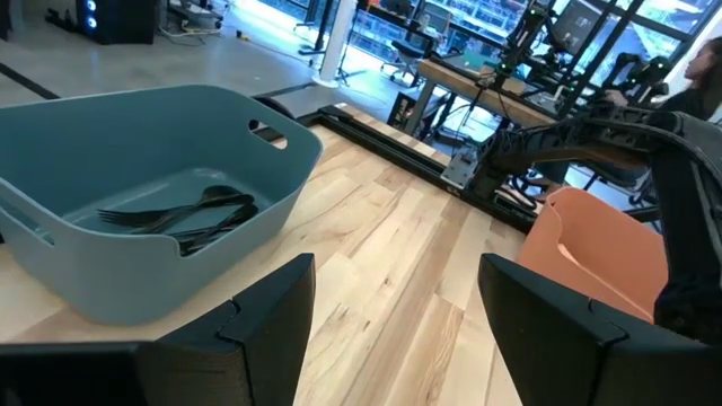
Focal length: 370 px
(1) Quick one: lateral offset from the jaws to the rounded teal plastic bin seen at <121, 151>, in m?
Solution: 0.265 to the left
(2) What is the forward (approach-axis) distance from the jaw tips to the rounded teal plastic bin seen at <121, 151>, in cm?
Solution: 27.7
